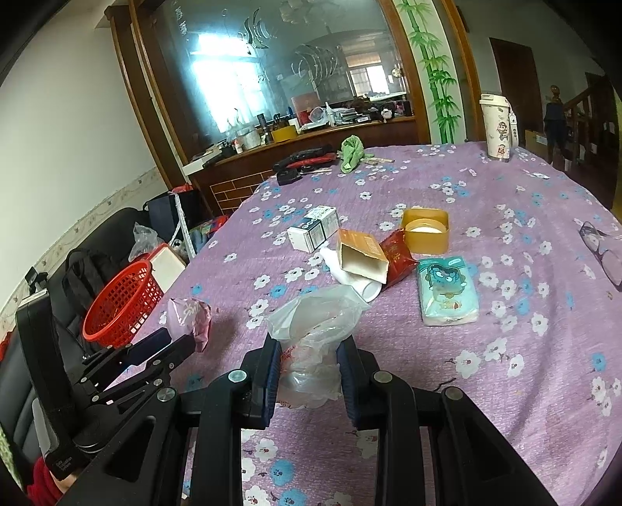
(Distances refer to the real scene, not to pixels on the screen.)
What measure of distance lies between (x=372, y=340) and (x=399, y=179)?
15.43 inches

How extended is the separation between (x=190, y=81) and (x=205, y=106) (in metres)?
0.22

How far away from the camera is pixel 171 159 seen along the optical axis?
1293mm

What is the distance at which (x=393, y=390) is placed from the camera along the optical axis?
0.07m

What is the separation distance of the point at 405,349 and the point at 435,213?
19.9cm

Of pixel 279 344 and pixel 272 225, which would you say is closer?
pixel 279 344

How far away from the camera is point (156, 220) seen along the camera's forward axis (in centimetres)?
110.6

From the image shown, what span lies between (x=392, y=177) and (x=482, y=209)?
0.23 metres

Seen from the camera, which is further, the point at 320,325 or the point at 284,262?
the point at 284,262

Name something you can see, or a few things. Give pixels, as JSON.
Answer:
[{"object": "clear bag", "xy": [315, 323]}]

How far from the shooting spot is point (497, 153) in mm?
432

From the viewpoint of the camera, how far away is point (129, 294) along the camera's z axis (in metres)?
0.44

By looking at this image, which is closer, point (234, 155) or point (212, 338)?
point (212, 338)

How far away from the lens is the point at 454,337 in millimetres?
175

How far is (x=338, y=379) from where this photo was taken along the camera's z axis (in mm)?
102

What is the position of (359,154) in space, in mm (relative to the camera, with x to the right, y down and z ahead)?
(150, -325, 614)

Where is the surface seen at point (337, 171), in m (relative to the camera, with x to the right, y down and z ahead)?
(0.082, -0.261, 0.603)

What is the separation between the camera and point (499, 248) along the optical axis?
22.9 cm
